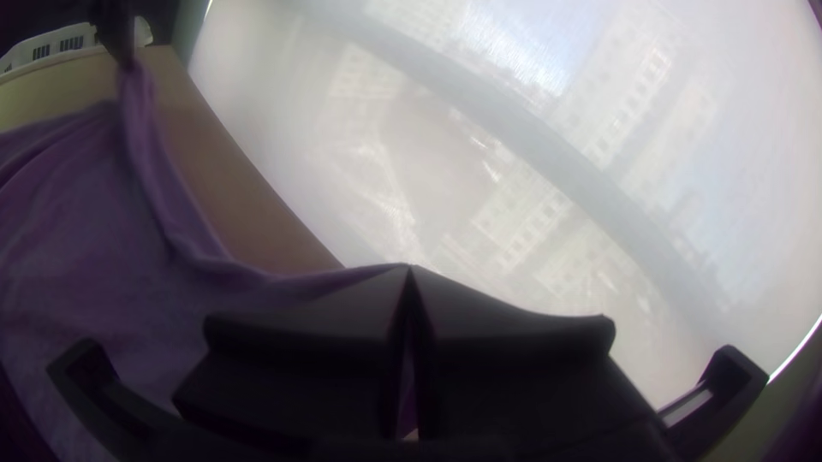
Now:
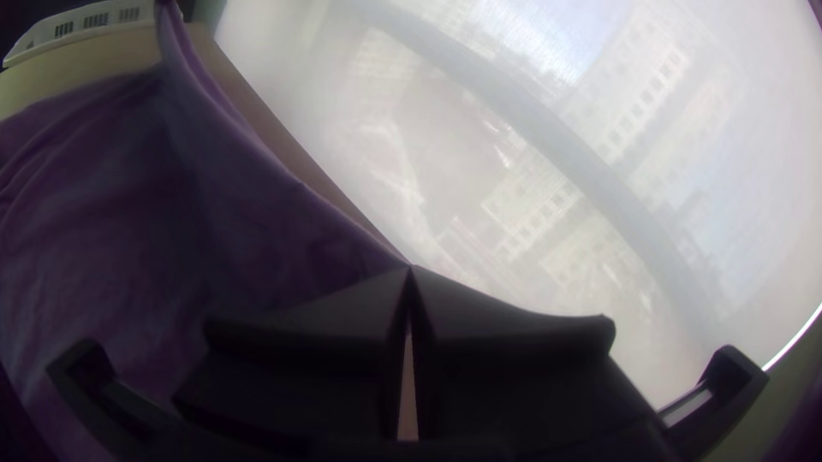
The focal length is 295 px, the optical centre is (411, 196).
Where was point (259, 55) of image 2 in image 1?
[233, 78]
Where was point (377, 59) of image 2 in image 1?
[353, 77]
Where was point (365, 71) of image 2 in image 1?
[341, 91]
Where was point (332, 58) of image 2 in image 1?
[307, 78]
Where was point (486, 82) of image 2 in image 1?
[475, 96]
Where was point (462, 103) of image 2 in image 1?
[449, 121]
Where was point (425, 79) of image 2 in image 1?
[407, 97]
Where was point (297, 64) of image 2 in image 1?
[271, 86]
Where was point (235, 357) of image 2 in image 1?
on the gripper
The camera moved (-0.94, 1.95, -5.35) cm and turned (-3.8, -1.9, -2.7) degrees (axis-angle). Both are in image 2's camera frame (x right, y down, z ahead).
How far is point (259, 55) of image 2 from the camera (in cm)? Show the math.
In image 1: (233, 78)
Lens distortion: too large to triangulate
Estimated depth ≈ 73.4 cm
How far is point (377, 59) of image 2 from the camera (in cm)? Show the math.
In image 1: (353, 77)
Lens distortion: too large to triangulate
Estimated depth ≈ 55.3 cm
